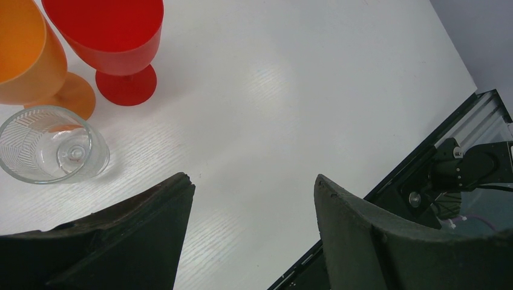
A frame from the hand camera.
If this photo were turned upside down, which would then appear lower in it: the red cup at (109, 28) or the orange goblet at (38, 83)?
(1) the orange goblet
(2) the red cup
(2) the red cup
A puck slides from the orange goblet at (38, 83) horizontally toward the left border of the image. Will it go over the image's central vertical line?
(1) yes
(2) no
(2) no
